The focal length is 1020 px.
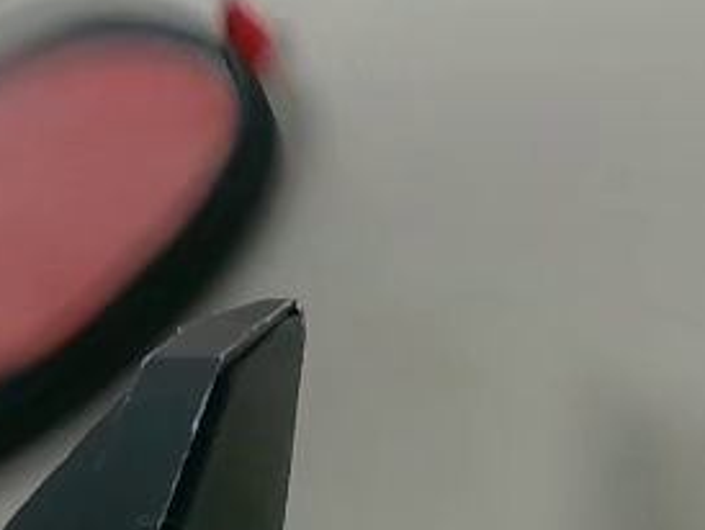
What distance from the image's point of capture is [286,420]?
0.306ft

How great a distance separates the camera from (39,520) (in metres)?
0.07

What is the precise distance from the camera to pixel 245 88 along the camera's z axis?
0.26 metres

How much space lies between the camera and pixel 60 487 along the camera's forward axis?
6.8cm
